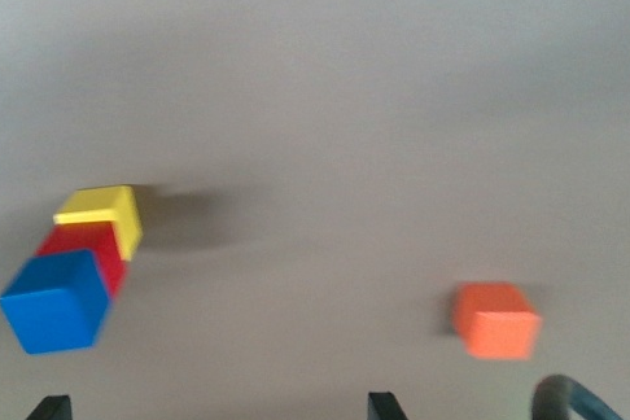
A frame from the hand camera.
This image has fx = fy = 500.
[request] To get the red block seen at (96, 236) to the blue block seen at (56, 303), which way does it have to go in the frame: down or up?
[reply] down
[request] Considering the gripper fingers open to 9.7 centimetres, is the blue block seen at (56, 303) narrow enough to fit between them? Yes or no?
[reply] yes
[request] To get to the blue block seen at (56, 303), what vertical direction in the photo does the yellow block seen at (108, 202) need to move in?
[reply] down
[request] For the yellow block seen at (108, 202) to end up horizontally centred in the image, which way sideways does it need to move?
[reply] right
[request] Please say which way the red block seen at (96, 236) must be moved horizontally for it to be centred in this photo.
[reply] right
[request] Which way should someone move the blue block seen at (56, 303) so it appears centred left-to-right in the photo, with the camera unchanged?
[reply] right
